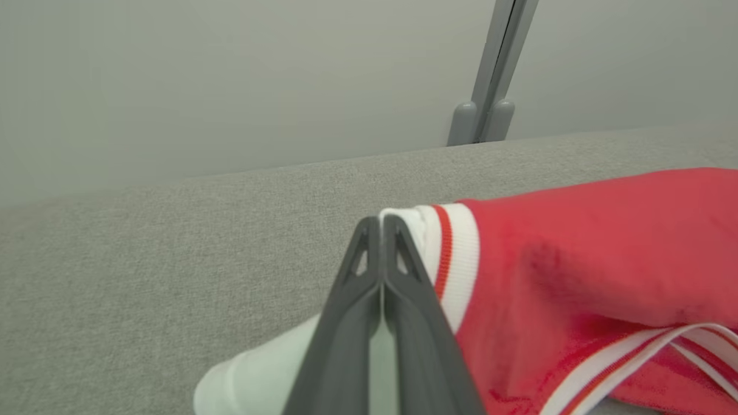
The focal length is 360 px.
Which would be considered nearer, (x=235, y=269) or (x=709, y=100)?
(x=235, y=269)

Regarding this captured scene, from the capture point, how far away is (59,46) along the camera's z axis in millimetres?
449

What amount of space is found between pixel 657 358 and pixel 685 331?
21 millimetres

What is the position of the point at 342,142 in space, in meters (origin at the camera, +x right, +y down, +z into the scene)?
(-0.044, -0.109, 0.605)

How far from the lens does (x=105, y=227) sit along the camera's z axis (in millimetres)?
261

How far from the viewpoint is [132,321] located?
20.4 cm

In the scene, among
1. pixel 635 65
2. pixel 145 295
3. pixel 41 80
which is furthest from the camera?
pixel 635 65

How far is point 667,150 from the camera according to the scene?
33.6 centimetres

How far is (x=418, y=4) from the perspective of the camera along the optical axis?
465 mm

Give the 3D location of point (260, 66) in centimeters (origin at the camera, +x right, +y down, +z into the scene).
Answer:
(-14.8, -19.2, 50.0)

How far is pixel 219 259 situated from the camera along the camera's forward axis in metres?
0.234

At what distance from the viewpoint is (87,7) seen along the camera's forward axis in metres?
0.423

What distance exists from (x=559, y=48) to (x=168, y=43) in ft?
1.817

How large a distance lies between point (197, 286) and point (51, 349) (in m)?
0.076

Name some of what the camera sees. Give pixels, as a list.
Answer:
- garment (657, 258)

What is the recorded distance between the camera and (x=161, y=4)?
1.413 ft

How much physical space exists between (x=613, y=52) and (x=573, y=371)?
589 mm

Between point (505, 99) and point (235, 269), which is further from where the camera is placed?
point (505, 99)
